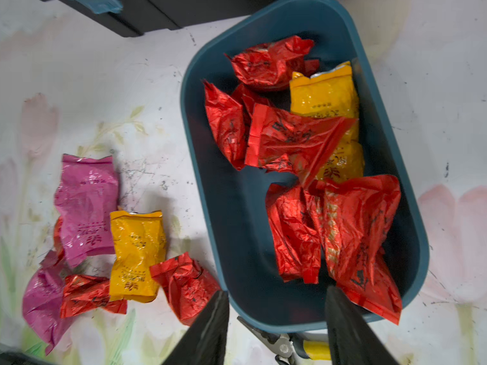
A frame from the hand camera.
Operator: What movement along the gripper's own three axes takes its tips to the red tea bag at pixel (264, 65)?
Robot: 1.2 cm left, 8.6 cm up and 16.3 cm forward, relative to the hand.
Operator: Should you shift left or right to be lined up with the yellow tea bag at pixel (138, 233)?
Robot: The answer is left.
Operator: How far does the camera sit from the yellow tea bag at pixel (138, 233)?
Robot: Roughly 25.9 cm.
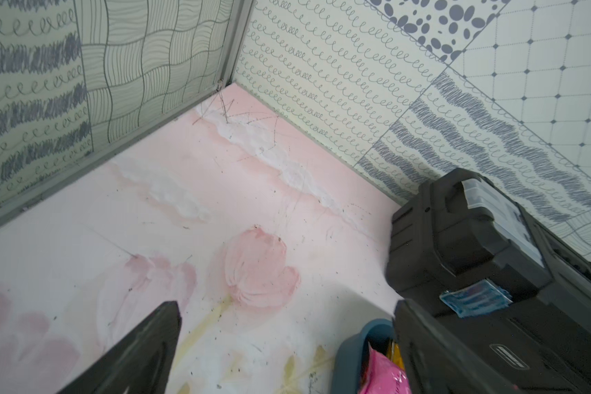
Operator: What movement along the gripper's own three axes takes its tips to the large black toolbox at pixel (559, 323)?
Robot: 35.5 cm right, 19.9 cm down and 12.8 cm forward, relative to the hand.
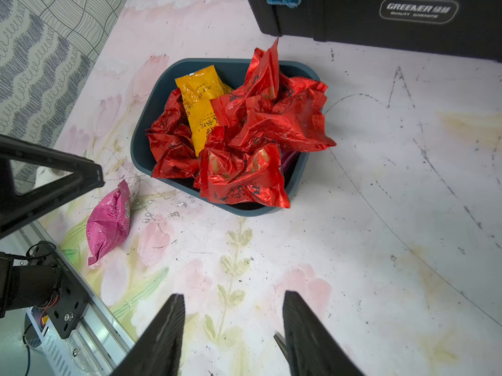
Operator: What movement along the gripper's own three axes takes its tips to the black toolbox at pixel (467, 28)?
Robot: 21.4 cm right, 12.1 cm up and 17.0 cm forward, relative to the hand.
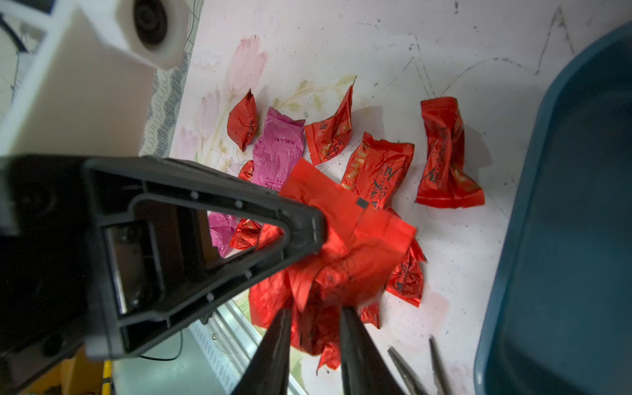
Operator: What movement along the gripper's own three axes takes its tips to the red sachet at pixel (448, 190)?
Robot: 11.5 cm right, 0.6 cm up and 10.9 cm forward, relative to the hand.
